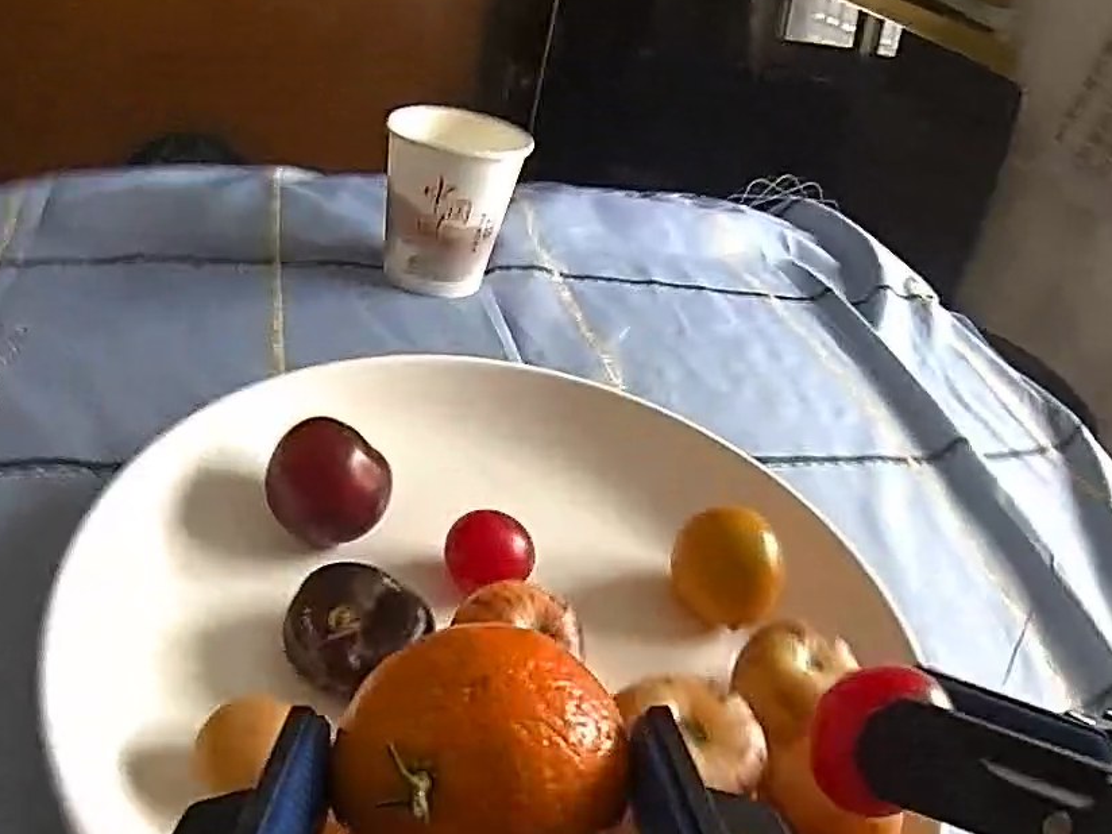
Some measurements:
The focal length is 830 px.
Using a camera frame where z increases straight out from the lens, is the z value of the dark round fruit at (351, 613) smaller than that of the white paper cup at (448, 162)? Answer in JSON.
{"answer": "yes"}
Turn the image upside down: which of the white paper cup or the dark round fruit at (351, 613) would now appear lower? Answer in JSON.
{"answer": "the white paper cup"}
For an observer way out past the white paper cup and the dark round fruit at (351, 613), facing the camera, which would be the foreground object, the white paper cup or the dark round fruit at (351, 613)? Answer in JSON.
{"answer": "the white paper cup"}
